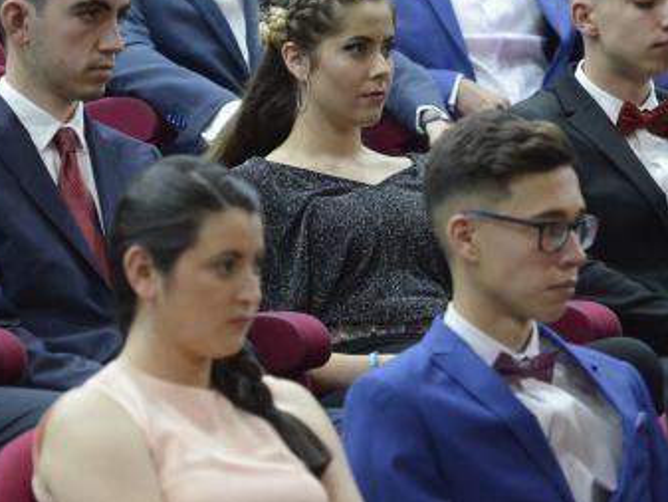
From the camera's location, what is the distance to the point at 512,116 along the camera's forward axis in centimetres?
758

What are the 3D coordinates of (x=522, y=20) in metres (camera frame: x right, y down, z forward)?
(0.41, -0.51, 12.13)

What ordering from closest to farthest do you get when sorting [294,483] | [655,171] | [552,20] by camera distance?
[294,483] → [655,171] → [552,20]

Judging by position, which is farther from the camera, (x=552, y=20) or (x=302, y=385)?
(x=552, y=20)

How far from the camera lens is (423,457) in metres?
7.10

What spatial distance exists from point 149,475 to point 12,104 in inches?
103

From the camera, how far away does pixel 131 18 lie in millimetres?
11317

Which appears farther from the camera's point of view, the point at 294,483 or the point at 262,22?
the point at 262,22

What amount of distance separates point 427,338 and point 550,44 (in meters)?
4.89

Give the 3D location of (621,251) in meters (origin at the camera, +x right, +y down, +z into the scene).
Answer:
(0.52, 0.00, 9.98)

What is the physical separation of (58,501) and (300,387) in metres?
0.75

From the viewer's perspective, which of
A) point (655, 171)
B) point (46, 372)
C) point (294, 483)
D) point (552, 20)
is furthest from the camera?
point (552, 20)

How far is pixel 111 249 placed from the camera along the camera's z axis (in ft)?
22.3

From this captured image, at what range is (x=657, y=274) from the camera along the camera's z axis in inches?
393

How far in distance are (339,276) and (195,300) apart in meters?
2.43

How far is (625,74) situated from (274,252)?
4.61 ft

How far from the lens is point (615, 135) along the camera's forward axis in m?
10.0

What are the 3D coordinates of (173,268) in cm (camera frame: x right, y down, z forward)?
(-19, 2, 665)

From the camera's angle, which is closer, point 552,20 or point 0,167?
point 0,167

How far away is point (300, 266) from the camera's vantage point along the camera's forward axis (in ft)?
29.6

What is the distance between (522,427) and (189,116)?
3.52 meters

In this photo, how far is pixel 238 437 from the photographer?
6.71 meters

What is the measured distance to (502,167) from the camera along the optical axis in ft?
24.2
